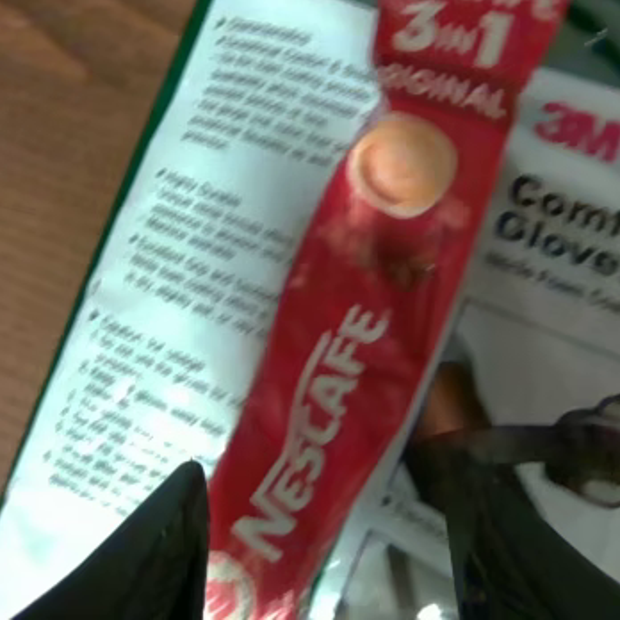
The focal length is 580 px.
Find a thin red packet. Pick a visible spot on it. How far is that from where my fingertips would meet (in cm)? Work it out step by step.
Where the fingertips would meet: at (314, 509), depth: about 9.5 cm
Thin red packet: at (433, 114), depth: about 10.2 cm
Forward = object depth - fingertip depth = 10.2 - 9.5 = 0.7 cm
Right of the fingertips: about 2.1 cm
Down from the fingertips: about -6.7 cm
Distance = sqrt(forward^2 + right^2 + down^2) = sqrt(0.7^2 + 2.1^2 + (-6.7)^2) = 7.1 cm
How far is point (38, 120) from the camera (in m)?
0.136
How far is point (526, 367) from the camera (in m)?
0.104
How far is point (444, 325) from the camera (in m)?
0.105
